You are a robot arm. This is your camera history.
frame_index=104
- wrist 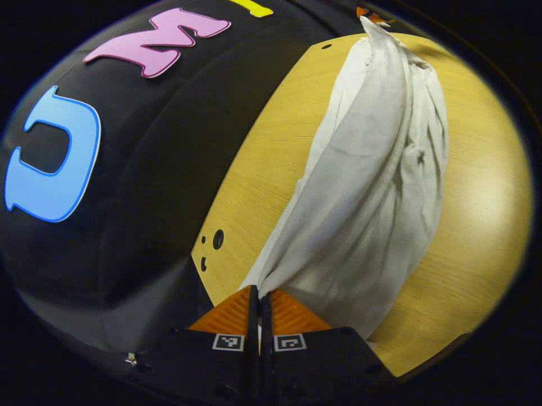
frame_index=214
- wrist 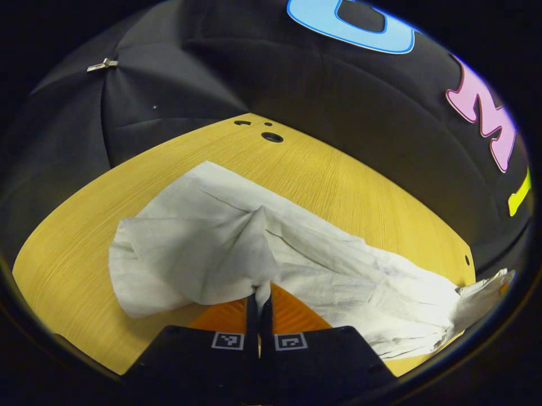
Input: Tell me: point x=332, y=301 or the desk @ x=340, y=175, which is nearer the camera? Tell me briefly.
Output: Point x=332, y=301 is the nearer one.
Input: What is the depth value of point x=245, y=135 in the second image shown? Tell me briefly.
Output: Maybe 353 mm.
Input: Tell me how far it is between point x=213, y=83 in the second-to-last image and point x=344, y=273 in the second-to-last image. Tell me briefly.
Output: That's roughly 494 mm.
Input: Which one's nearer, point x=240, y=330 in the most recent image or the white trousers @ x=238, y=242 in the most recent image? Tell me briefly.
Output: point x=240, y=330 in the most recent image
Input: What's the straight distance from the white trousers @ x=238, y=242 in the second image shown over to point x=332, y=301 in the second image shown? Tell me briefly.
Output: The distance is about 109 mm.
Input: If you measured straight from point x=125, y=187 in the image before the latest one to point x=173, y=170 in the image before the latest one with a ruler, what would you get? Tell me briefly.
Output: Somewhere around 127 mm.
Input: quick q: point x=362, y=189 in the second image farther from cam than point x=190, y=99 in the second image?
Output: No.
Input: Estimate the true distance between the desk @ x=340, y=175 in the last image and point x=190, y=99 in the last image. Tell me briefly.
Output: Around 464 mm.
